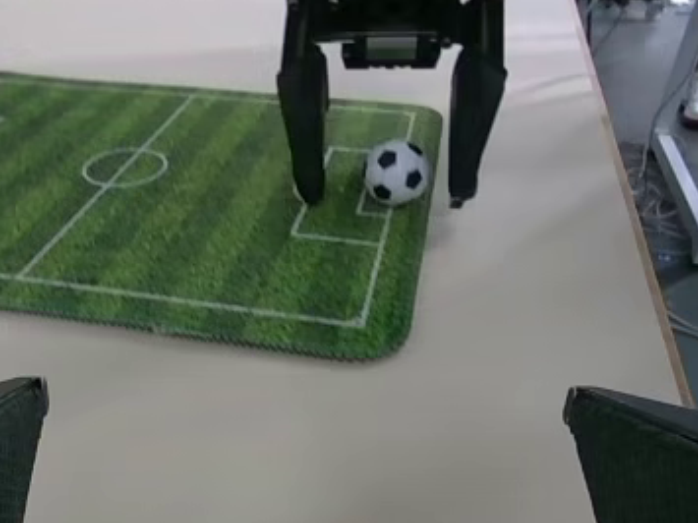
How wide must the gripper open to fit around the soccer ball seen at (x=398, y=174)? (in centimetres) about 2.2 centimeters
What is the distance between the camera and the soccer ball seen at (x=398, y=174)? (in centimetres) about 26.2 centimeters
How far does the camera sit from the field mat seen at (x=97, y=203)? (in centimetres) about 27.3 centimeters
